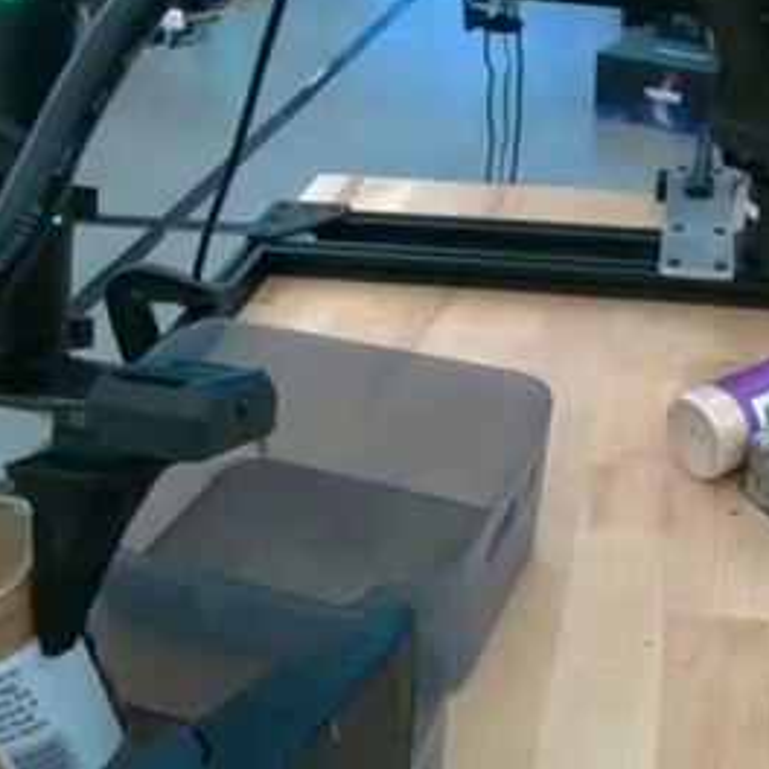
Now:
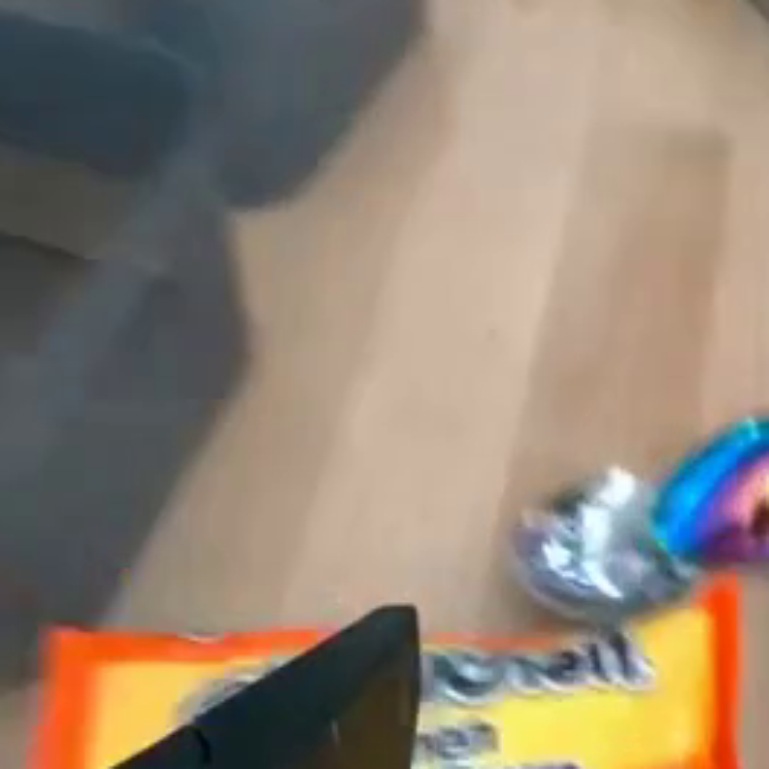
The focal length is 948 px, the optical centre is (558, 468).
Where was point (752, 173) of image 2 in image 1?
out of view
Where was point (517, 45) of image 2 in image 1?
[603, 561]
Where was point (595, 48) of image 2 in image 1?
[660, 560]
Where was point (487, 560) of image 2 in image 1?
out of view
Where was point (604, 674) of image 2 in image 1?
out of view
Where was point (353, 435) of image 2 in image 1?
out of view
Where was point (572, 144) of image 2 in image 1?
[655, 638]
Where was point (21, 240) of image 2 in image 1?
hidden
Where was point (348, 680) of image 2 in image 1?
on the gripper
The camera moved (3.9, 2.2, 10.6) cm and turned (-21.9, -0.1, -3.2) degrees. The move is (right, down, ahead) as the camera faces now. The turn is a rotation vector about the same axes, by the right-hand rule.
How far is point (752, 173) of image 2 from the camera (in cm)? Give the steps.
In image 1: out of view, so can't triangulate
Depth ≈ 30.6 cm
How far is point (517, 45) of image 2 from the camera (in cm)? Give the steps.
In image 1: (603, 561)
Lens distortion: small
With the camera's turn undone = (603, 561) rotated by (21.9, 0.1, 3.2) degrees = (611, 194)
Shift in y = 194 - 45 = 149 px
Pixels from centre = 194 - 468 = -274 px
Depth = (focal length · move down - pixels from centre · move ahead) / shift = (948 · 2.2 - (-274) · 10.6) / 149 = (2085.6 - (-2904.4)) / 149 = 4990 / 149 = 33.5 cm
